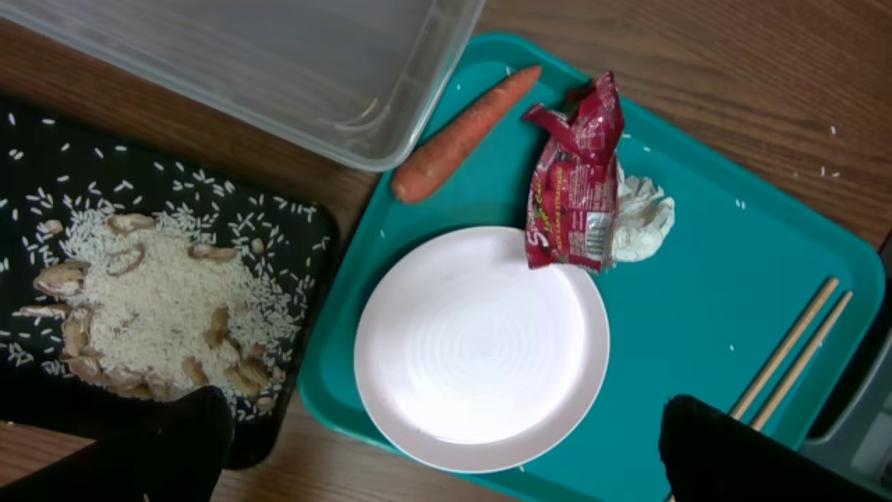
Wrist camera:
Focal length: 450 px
To remove the part of the black tray at [48, 402] from the shot by discarding one half, right or left, which half goes?
[1] right
[2] left
Answer: 2
If the photo were flipped vertically, which side would the black tray at [48, 402] be on, right or left?
[1] left
[2] right
Answer: 1
